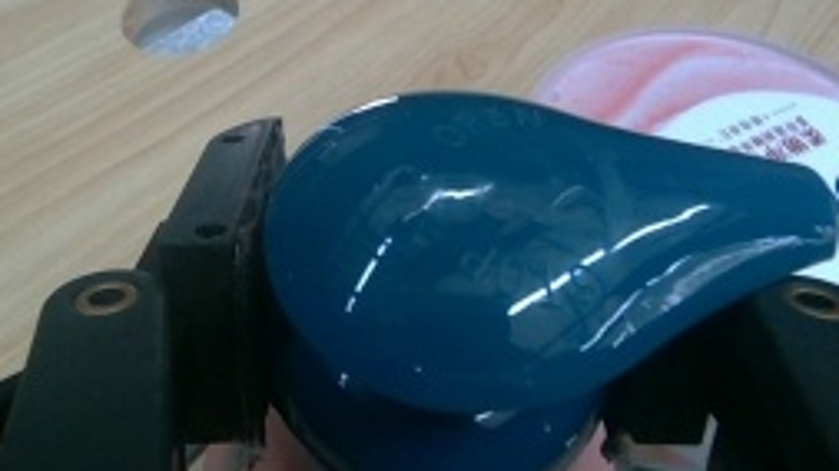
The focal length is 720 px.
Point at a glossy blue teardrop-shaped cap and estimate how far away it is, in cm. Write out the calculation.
Location: (505, 240)
Edge pixels: (271, 208), (714, 311)
Size in the image = √((714 − 271)² + (311 − 208)²) = 455 px
Real size ≈ 4.5 cm
Distance = focal length × real size ÷ size in the image = 720 × 4.5 ÷ 455 = 7.1 cm
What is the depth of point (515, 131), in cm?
7.7
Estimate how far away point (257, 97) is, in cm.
27.7
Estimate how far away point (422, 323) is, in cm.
6.6
